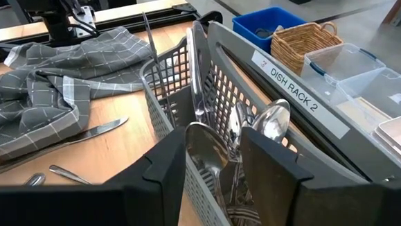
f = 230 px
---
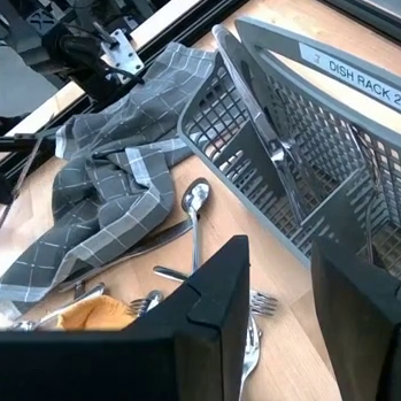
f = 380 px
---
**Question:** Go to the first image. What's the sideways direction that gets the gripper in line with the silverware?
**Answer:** left

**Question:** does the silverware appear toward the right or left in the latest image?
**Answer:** right

